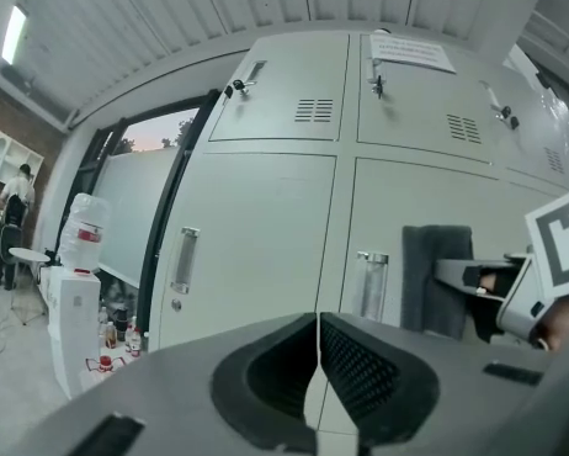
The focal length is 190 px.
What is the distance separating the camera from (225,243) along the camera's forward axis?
0.287m

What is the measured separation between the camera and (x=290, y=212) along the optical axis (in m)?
0.271

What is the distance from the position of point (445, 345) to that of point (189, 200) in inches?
14.88

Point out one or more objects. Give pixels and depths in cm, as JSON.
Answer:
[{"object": "cloth", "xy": [430, 281], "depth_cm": 18.0}]

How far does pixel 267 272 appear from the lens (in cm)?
25.9

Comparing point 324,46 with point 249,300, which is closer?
point 249,300

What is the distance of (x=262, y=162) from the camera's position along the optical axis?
30.5 centimetres

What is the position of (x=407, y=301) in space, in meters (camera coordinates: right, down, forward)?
(0.152, 0.096, 0.196)

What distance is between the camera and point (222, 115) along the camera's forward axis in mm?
365

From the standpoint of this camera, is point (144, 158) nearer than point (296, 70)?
No

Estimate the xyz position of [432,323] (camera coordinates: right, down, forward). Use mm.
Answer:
(169, 116, 163)

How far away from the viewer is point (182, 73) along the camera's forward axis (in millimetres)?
1384

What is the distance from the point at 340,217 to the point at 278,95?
0.961 feet

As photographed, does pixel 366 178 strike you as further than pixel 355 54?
No

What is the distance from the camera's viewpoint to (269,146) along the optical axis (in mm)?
310

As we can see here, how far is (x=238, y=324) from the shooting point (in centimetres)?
25.3

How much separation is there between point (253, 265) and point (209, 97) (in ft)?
6.206

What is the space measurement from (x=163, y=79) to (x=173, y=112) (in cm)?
37.9
